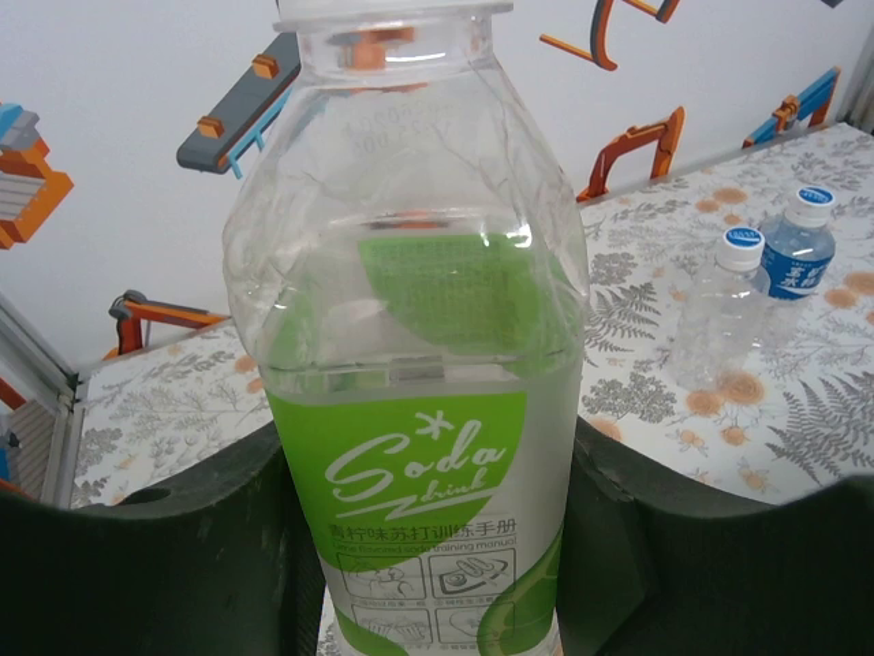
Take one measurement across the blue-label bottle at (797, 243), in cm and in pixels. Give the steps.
Physical size ~ 9.6 cm
Edge pixels: (790, 299), (806, 188)
Size in the image = sqrt((806 - 790)**2 + (299 - 188)**2) = 112 px
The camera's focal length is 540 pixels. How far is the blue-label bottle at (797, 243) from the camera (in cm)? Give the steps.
Distance = focal length * physical size / size in the image = 540 * 9.6 / 112 = 46.3 cm
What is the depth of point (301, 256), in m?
0.076
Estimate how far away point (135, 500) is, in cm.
7.5
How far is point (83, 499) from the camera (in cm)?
51.6
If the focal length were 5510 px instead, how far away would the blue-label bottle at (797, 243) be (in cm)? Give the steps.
Distance = focal length * physical size / size in the image = 5510 * 9.6 / 112 = 472.3 cm
